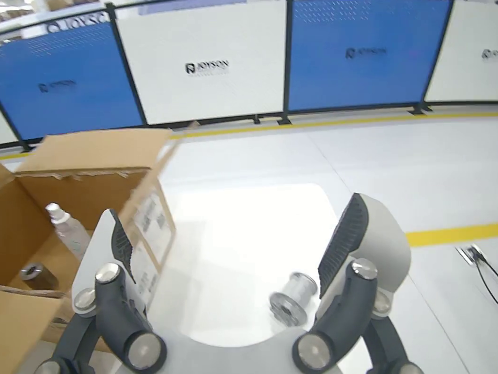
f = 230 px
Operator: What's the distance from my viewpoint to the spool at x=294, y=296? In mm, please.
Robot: 312 millimetres.
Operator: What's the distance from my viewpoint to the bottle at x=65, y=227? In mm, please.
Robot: 367 millimetres.
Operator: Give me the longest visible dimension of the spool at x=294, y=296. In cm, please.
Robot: 7.2 centimetres.
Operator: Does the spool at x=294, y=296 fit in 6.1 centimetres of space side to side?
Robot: Yes.
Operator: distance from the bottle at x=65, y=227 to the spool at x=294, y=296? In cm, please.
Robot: 36.8 centimetres.
